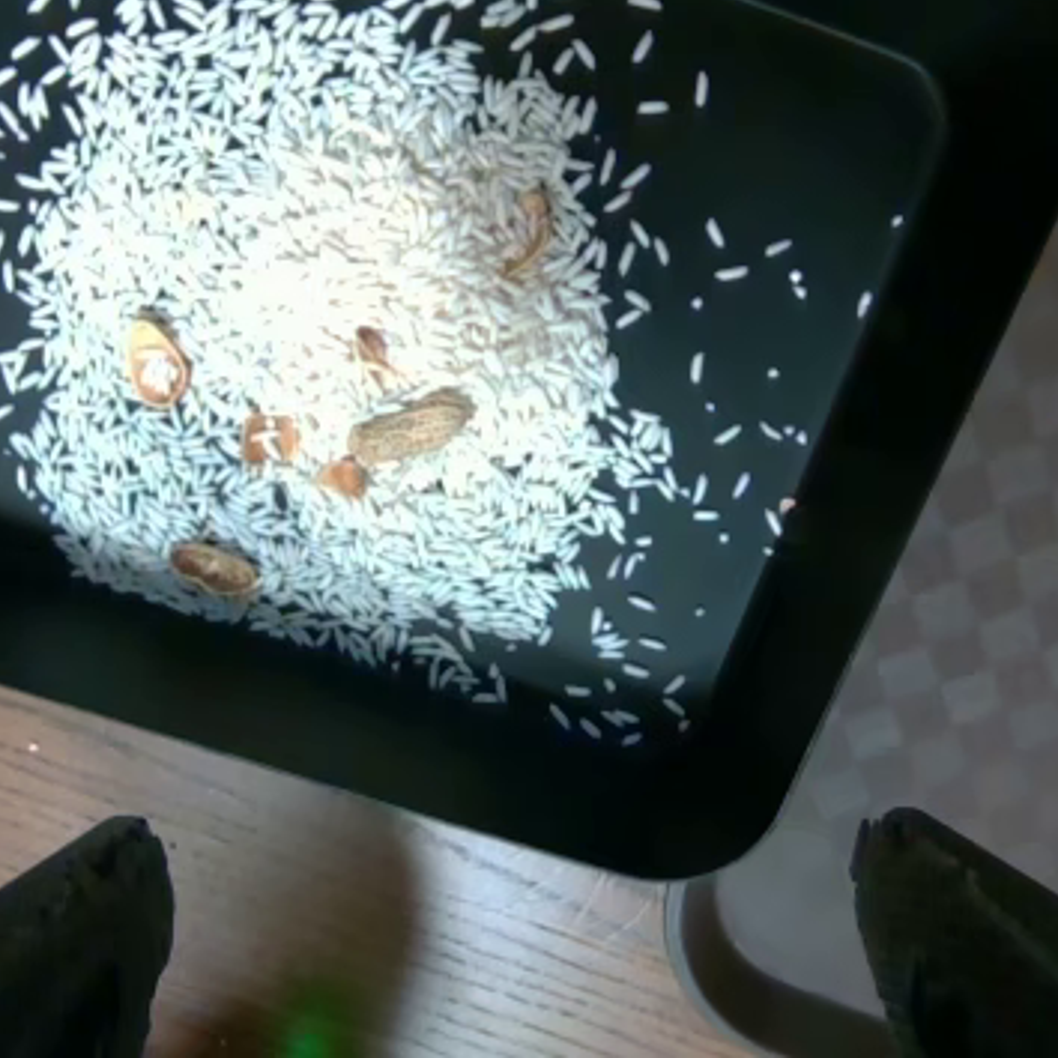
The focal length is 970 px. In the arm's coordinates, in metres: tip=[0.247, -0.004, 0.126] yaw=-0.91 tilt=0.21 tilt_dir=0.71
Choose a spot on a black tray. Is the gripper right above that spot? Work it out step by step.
Black tray: pixel (904, 103)
Going straight down, the gripper lands at: (505, 526)
Error right in the image ≈ 0.081 m
Error up in the image ≈ 0.091 m
Image right, in the arm's axes = (cos(yaw), sin(yaw)) = (cos(-0.91), sin(-0.91)) = (0.614, -0.790)
Image up, in the arm's axes = (-sin(yaw), cos(yaw)) = (0.790, 0.614)
Move = error right × image right + error up × image up = 0.081 × (0.614, -0.790) + 0.091 × (0.790, 0.614) = (0.122, -0.008) m
Target = tip + move = (0.247, -0.004) + (0.122, -0.008) = (0.369, -0.012) m
Distance to move = √(0.122² + (-0.008)²) = 0.122 m
Lined up (within 0.02 m)? 0.122 ≥ 0.02, so no
